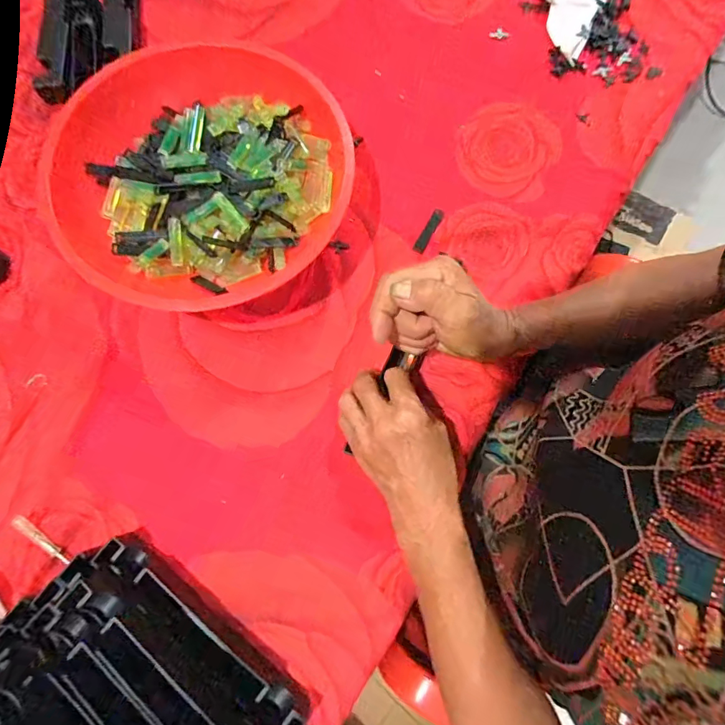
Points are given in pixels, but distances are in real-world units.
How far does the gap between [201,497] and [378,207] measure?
1.008 ft

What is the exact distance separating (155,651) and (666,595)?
0.319 m

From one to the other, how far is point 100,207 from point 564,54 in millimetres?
493

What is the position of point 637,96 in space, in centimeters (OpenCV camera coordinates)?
(28.9, -27.9, 46.0)

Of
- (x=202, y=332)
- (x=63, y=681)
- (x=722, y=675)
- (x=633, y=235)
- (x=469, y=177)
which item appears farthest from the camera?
(x=633, y=235)

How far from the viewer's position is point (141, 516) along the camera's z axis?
0.363 meters

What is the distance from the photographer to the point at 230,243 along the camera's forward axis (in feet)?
1.299

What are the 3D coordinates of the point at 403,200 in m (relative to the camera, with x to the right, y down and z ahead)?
(0.040, -0.158, 0.426)

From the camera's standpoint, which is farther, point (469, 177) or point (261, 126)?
point (469, 177)

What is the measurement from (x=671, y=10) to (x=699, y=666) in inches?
24.80

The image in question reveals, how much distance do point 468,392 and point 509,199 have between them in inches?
7.93

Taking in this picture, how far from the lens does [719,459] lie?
0.624ft

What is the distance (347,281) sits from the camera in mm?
416

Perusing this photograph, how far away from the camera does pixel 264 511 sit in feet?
1.180

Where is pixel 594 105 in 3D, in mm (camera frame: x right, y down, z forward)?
(243, -270, 460)

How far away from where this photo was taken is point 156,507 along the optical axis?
1.194ft

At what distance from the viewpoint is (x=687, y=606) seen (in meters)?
0.170

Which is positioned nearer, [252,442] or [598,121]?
[252,442]

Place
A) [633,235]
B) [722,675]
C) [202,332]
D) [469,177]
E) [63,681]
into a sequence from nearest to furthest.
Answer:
[722,675], [63,681], [202,332], [469,177], [633,235]

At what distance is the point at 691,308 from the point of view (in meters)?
0.323

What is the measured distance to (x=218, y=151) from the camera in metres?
0.405

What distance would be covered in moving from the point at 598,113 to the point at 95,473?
59.7cm

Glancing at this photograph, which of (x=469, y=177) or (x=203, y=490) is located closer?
(x=203, y=490)
